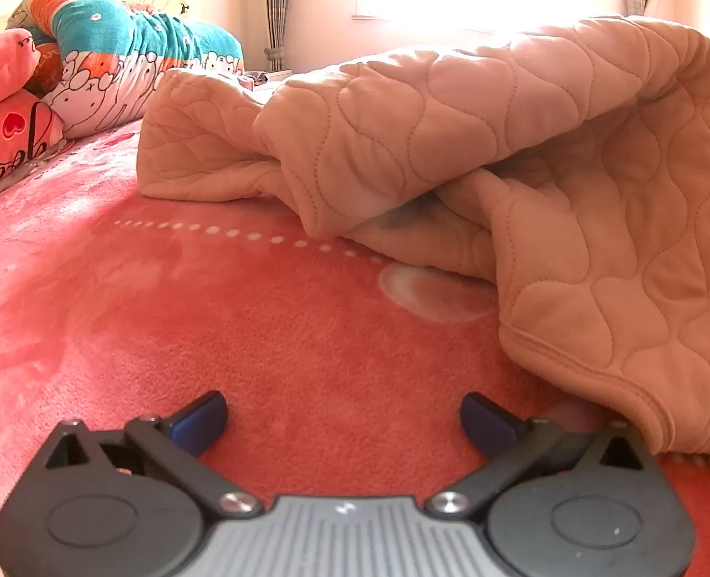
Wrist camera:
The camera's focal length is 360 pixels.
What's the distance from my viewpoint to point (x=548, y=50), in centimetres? 13.1 centimetres from the camera.
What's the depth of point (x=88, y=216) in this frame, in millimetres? 276 millimetres.
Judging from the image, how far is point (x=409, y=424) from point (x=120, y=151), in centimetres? Around 58.0 centimetres, point to point.
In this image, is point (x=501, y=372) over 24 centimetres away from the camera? No
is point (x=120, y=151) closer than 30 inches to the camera Yes
